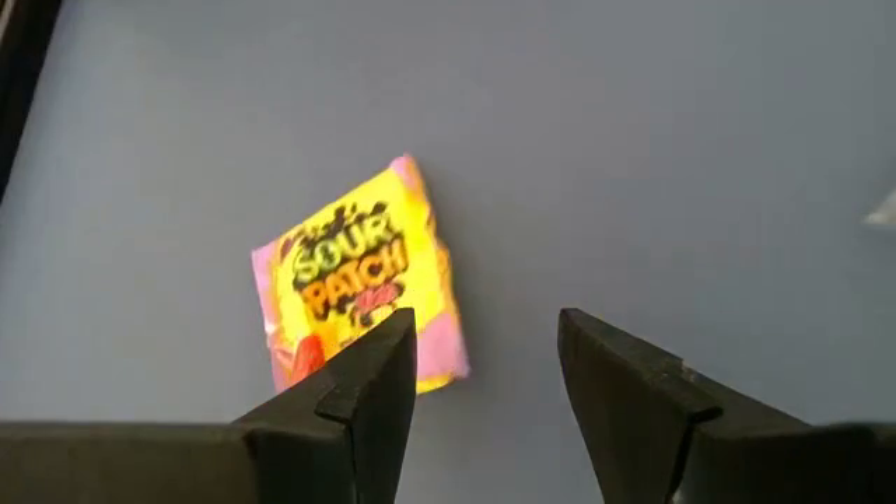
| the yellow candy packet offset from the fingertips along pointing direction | 0.033 m |
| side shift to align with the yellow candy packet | 0.039 m left |
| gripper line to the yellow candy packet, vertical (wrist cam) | 0.005 m up |
